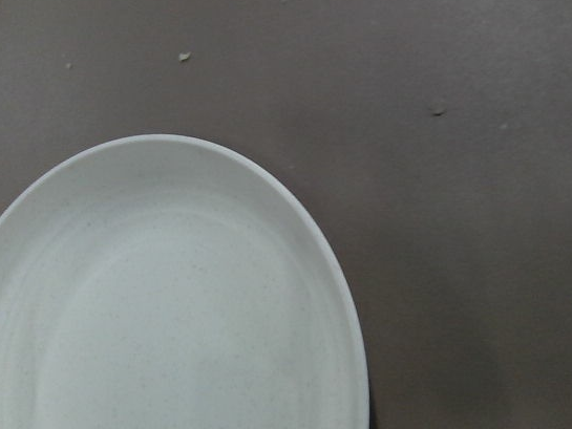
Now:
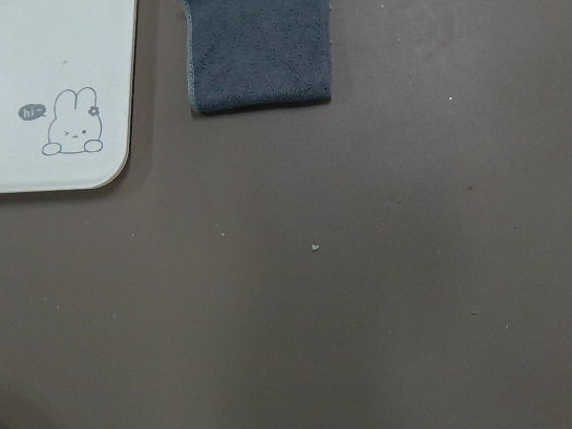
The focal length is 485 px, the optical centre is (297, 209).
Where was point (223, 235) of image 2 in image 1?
[74, 66]
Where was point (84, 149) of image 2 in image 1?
out of view
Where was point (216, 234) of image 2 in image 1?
[67, 66]
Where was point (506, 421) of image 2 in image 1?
[527, 308]
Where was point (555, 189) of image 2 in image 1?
out of view
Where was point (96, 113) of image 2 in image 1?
out of view
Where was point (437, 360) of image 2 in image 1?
[385, 204]
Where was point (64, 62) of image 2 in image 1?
out of view
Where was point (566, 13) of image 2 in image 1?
out of view
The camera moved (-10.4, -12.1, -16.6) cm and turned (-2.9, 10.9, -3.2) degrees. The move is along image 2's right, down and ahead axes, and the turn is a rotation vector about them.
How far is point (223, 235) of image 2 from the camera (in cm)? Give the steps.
In image 1: (74, 66)
Lens distortion: small
With the camera's turn undone = (74, 66) rotated by (2.9, -10.9, 3.2) degrees = (-45, 3)
Shift in x = -45 - 223 = -268 px
Pixels from centre = -45 - 297 = -342 px
Depth = (focal length × move right - pixels from centre × move ahead) / shift = (485 × (-10.4) - (-342) × (-16.6)) / (-268) = (-5044 - 5677.2) / (-268) = -10721.2 / (-268) = 40.0 cm
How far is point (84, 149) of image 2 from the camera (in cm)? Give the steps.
In image 1: out of view, so can't triangulate
Depth ≈ 43.3 cm
